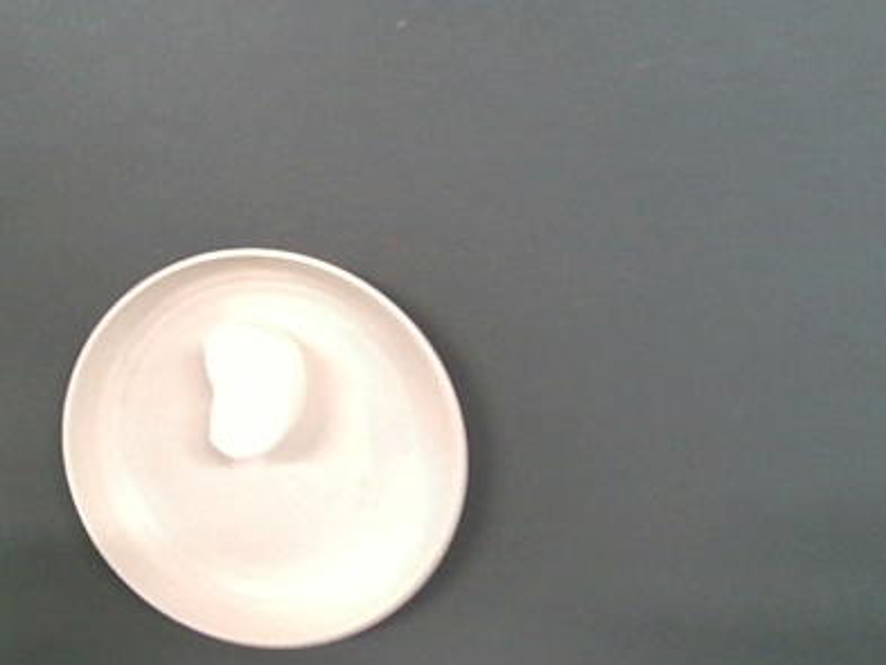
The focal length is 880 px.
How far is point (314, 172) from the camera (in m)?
0.412
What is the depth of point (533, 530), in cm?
43.4
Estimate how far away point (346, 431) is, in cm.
42.6
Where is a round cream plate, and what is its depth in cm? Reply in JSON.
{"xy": [267, 470], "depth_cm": 43.6}
